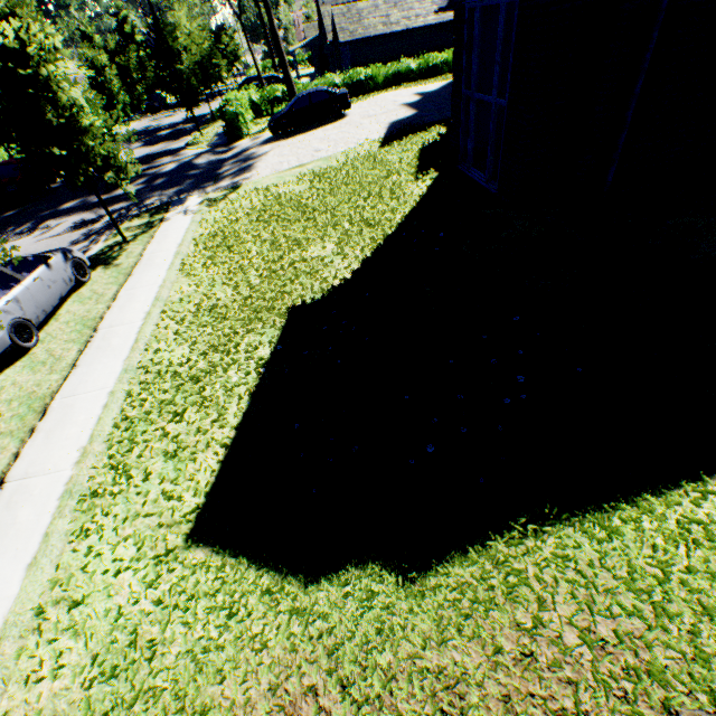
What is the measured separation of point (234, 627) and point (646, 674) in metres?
3.67

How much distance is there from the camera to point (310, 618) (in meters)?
3.65

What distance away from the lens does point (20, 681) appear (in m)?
3.81

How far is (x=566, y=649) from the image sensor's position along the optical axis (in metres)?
2.90

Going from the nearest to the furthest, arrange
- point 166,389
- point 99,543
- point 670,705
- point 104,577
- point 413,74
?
point 670,705 < point 104,577 < point 99,543 < point 166,389 < point 413,74

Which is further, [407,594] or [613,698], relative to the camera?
[407,594]

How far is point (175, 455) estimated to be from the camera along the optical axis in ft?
18.4

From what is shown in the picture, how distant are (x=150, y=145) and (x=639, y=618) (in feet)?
115

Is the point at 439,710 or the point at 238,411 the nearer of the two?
the point at 439,710

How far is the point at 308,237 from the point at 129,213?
1028 cm

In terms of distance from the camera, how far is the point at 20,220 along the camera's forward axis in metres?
17.0

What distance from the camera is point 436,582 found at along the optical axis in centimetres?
336

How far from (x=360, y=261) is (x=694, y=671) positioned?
7711 millimetres

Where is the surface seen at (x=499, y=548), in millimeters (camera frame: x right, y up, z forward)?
(1403, -1891, 3549)

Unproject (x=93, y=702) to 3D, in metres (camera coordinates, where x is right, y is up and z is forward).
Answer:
(-2.66, -3.46, 3.60)

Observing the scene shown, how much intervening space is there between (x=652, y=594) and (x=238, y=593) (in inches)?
158

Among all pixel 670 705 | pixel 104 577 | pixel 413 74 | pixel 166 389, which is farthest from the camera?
pixel 413 74

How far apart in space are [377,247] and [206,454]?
19.4 ft

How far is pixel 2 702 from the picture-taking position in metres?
3.71

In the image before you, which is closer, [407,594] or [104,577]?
[407,594]

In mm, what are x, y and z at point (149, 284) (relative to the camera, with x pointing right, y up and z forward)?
(-5805, 2039, 9961)

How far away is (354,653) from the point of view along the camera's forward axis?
3314 mm

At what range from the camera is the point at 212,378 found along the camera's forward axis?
6.81 metres
